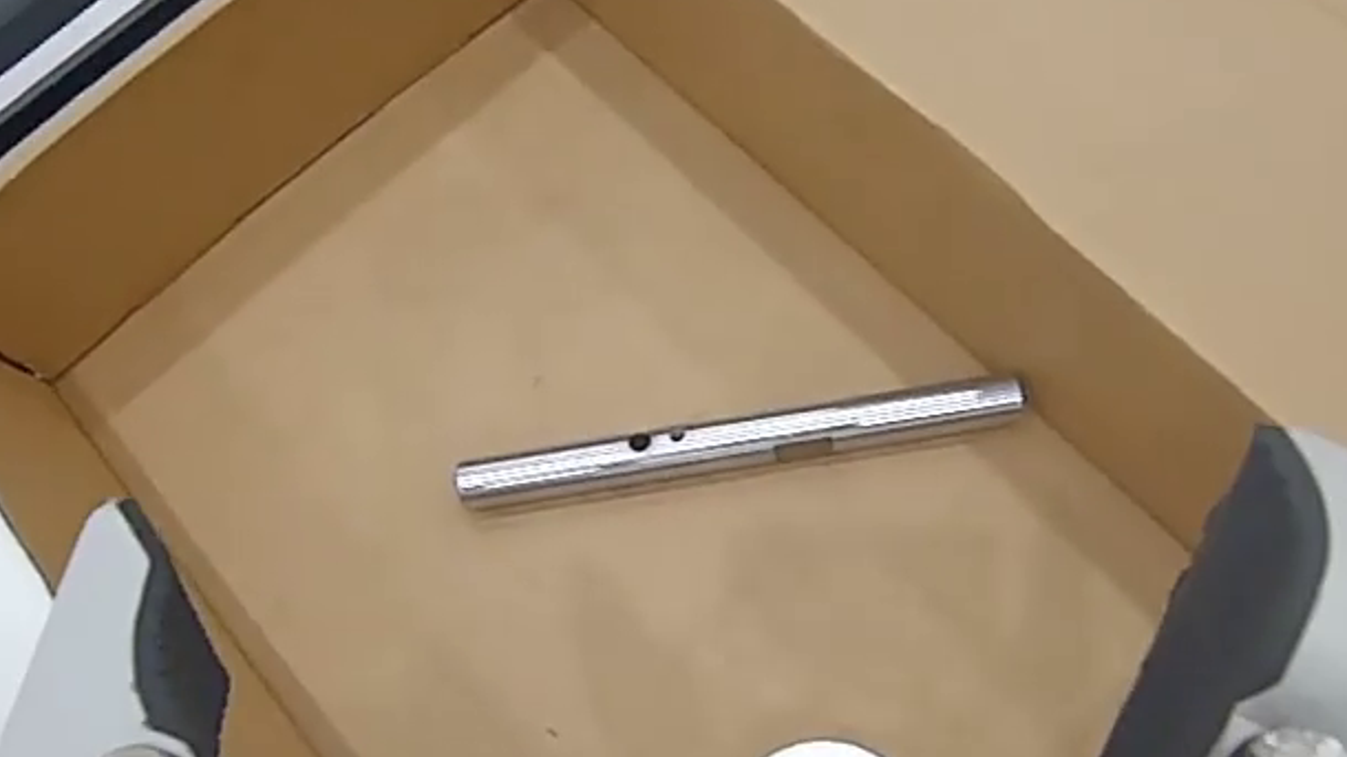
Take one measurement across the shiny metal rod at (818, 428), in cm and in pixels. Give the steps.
Real span ≈ 15.1 cm
Edges: (455, 489), (1024, 394)
Span in pixels = √((1024 − 455)² + (489 − 394)²) = 577 px
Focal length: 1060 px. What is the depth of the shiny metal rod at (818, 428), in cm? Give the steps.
Distance = focal length × real span ÷ span in pixels = 1060 × 15.1 ÷ 577 = 27.7 cm
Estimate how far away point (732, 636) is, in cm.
27.5
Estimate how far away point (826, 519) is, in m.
0.282
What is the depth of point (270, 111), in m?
0.296
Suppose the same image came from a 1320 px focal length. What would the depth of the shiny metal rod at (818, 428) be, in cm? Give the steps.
Distance = focal length × real span ÷ span in pixels = 1320 × 15.1 ÷ 577 = 34.5 cm
